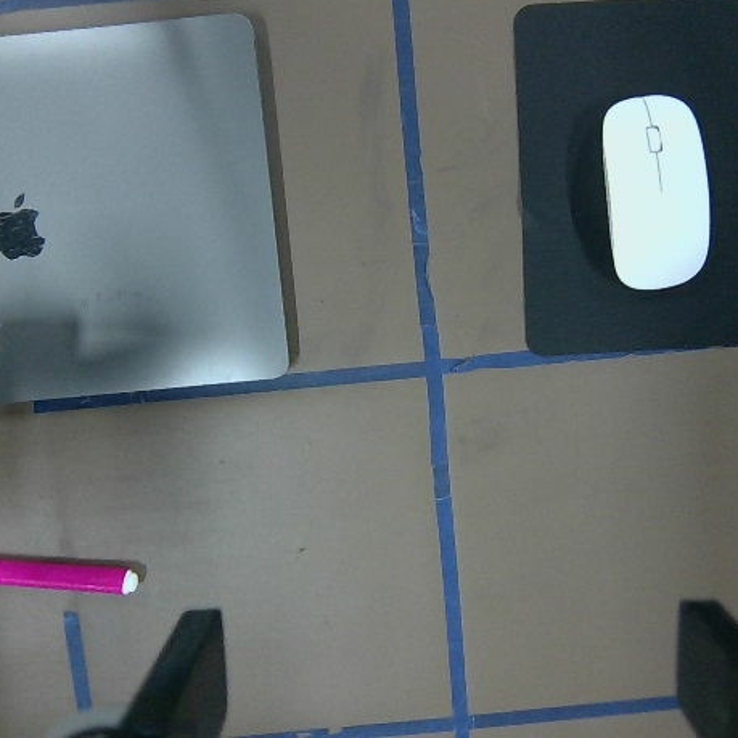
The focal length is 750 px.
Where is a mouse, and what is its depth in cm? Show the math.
Location: (655, 192)
Endpoints: (649, 95), (666, 287)
Size in the image = sqrt((666 - 649)^2 + (287 - 95)^2) = 193 px
Real size: about 11.1 cm
Distance = focal length * real size / size in the image = 750 * 11.1 / 193 = 43.1 cm
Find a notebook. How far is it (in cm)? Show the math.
Location: (81, 208)
Endpoints: (49, 32), (83, 394)
Size in the image = sqrt((83 - 49)^2 + (394 - 32)^2) = 364 px
Real size: about 21.3 cm
Distance = focal length * real size / size in the image = 750 * 21.3 / 364 = 43.9 cm
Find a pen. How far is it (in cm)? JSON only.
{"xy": [32, 578], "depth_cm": 47.0}
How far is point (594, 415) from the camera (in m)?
0.471
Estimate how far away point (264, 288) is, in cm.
45.2
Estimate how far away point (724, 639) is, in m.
0.127
